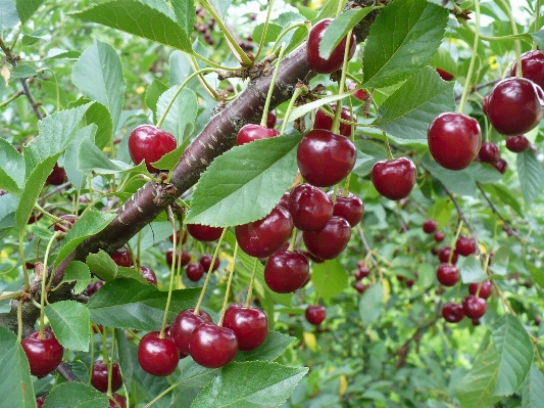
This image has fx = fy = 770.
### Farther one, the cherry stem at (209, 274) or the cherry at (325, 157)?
The cherry stem

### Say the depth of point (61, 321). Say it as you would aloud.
Twenty-nine centimetres

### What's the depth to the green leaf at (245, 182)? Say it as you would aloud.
Twenty-seven centimetres

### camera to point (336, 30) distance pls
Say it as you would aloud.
Twenty-four centimetres

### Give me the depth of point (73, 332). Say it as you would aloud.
Twenty-nine centimetres

